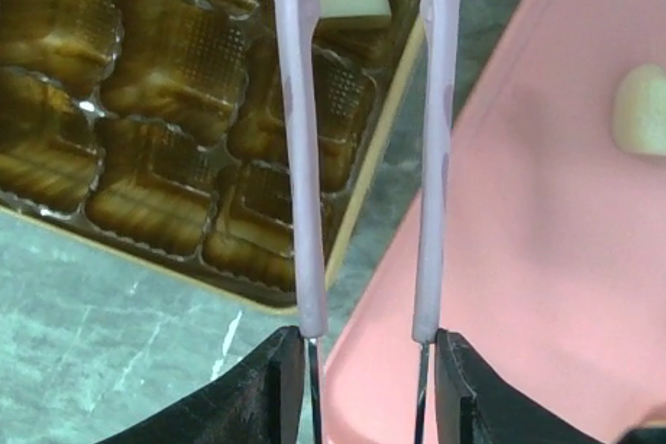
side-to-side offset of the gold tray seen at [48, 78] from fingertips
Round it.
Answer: left by 11 cm
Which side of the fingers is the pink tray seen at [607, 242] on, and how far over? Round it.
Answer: right by 9 cm
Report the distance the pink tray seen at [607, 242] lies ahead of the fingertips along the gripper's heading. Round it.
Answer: about 9 cm
